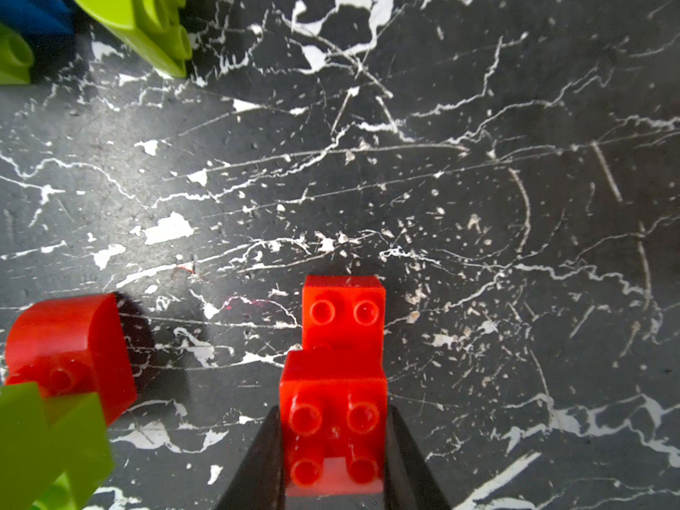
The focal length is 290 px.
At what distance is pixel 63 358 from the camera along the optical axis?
10.6 cm

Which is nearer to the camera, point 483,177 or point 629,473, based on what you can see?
point 483,177

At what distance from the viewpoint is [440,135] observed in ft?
0.394

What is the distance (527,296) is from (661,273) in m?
0.063

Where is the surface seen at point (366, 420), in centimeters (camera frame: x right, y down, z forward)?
(0.7, 4.3, 7.9)

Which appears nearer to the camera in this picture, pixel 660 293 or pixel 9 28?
pixel 9 28

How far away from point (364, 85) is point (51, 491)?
17.1 centimetres

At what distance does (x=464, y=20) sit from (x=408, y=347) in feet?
0.422

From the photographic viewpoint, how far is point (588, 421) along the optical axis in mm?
143

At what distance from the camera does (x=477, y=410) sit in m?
0.140

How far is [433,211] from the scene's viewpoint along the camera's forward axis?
4.90 inches

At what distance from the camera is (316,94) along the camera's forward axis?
0.379 ft

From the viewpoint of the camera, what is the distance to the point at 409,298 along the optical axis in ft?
0.426

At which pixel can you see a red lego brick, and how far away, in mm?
(335, 424), 80 mm

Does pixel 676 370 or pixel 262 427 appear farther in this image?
pixel 676 370

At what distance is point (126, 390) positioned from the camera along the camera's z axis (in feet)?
0.405

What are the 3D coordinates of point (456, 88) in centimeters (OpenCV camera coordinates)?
(4.7, -6.3, 11.8)

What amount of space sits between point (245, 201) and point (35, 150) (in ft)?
0.277
